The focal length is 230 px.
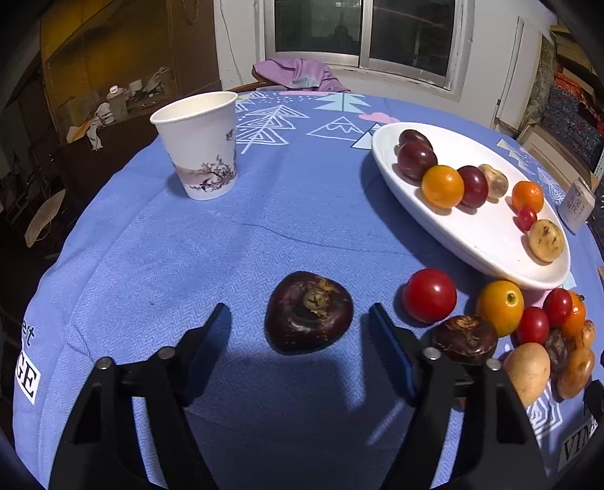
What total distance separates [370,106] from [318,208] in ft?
1.039

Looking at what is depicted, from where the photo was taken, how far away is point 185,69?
0.709 meters

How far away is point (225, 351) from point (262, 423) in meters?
0.043

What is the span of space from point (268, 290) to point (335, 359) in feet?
0.182

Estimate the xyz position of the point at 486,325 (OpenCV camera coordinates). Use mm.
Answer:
(96, 39, 85)

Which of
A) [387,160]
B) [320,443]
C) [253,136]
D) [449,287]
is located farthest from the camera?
[253,136]

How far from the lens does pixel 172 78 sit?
27.64 inches

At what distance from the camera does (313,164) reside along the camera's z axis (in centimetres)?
22.7

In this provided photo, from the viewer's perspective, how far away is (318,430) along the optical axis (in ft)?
0.284

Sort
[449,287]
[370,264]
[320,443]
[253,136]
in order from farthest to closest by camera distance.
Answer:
[253,136] → [370,264] → [449,287] → [320,443]

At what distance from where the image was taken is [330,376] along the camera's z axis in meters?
0.105

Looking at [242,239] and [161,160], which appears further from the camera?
[161,160]

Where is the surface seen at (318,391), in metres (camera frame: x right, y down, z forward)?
(0.010, 0.071, 0.100)

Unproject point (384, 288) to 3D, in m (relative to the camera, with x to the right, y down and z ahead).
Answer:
(0.054, 0.025, 0.137)

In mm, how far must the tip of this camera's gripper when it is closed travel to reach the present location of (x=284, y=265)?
30

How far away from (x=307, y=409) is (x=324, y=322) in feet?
0.150

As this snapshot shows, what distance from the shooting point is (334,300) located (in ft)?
0.358

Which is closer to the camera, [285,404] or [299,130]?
[285,404]

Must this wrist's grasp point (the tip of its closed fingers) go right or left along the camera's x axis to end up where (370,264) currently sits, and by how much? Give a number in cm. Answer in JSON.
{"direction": "right", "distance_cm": 4.8}

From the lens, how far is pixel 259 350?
4.45 inches

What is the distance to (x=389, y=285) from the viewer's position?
138 millimetres

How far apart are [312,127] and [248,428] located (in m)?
0.332

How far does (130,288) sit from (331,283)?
0.439 ft

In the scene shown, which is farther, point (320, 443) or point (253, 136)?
point (253, 136)

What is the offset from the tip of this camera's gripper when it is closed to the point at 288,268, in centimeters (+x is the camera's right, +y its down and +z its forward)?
(-0.6, -2.2, 1.6)

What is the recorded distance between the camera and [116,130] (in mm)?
712

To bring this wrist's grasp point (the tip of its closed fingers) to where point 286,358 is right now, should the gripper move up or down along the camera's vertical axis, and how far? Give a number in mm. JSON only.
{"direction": "down", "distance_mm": 22}
